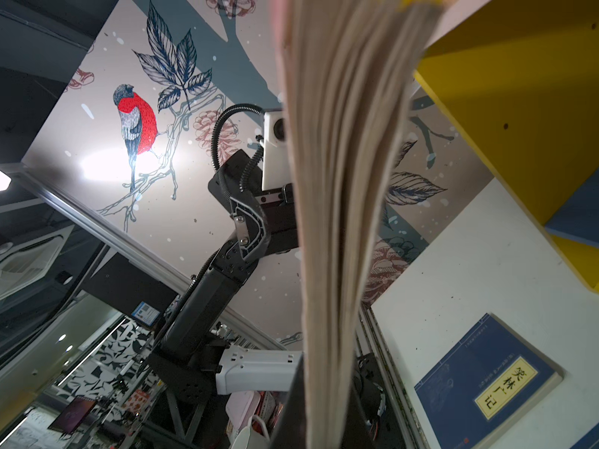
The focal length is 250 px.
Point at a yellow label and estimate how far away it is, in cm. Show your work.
Pixel: (518, 375)
Opposite edges: (481, 410), (529, 364)
Apparent span = √((529 - 481)² + (410 - 364)²) = 66 px
True span ≈ 9.1 cm
Distance from the camera = focal length · true span / apparent span = 250 · 9.1 / 66 = 34.5 cm
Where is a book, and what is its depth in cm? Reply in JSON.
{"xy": [491, 379], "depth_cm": 37.7}
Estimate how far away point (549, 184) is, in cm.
30.6
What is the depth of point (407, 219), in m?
0.756
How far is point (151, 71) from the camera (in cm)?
61.6
